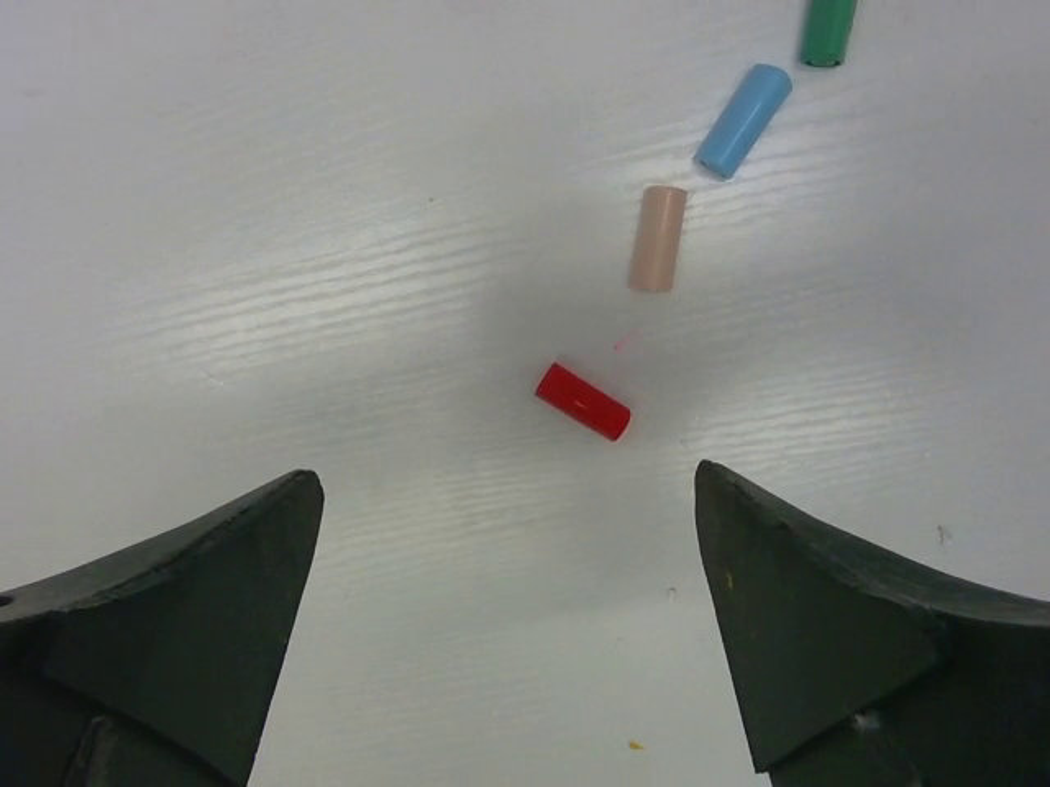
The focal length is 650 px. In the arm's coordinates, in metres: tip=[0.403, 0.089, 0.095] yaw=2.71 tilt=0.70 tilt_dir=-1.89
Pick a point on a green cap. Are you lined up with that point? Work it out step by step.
Green cap: at (837, 28)
Spot straight below the gripper: (532, 420)
Offset right in the image ≈ 0.086 m
Offset up in the image ≈ 0.114 m
Image right, in the arm's axes = (cos(yaw), sin(yaw)) = (cos(2.71), sin(2.71)) = (-0.908, 0.418)
Image up, in the arm's axes = (-sin(yaw), cos(yaw)) = (-0.418, -0.908)
Move = offset right * image right + offset up * image up = 0.086 * (-0.908, 0.418) + 0.114 * (-0.418, -0.908) = (-0.126, -0.068) m
Goal = tip + move = (0.403, 0.089) + (-0.126, -0.068) = (0.277, 0.021) m
Length of the move = sqrt((-0.126)^2 + (-0.068)^2) = 0.143 m
Lined up (within 0.02 m)? 0.143 >= 0.02, so no
